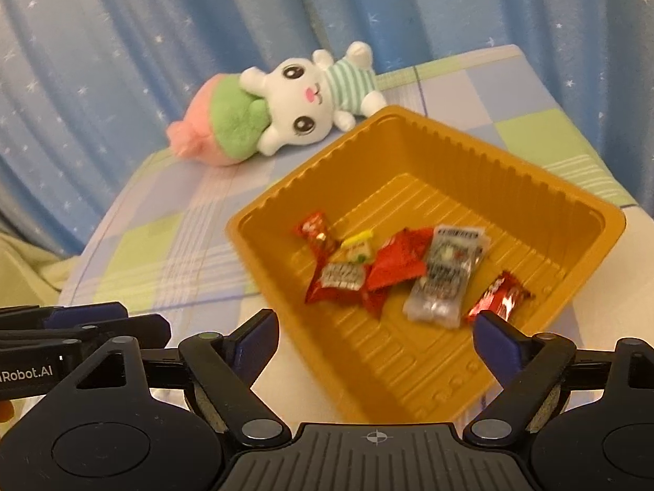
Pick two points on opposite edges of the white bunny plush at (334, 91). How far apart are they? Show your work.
Real span: about 15.5 cm
Endpoints: (268, 109), (376, 81)
Span in the image = sqrt((376 - 268)^2 + (109 - 81)^2) = 112 px
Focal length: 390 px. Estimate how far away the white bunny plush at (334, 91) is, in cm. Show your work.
Distance from the camera = focal length * real span / span in the image = 390 * 15.5 / 112 = 54.0 cm
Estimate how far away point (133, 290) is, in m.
0.45
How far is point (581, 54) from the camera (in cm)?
68.9
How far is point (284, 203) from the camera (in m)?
0.37
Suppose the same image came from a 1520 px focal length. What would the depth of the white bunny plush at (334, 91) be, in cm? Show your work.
Distance from the camera = focal length * real span / span in the image = 1520 * 15.5 / 112 = 210.4 cm
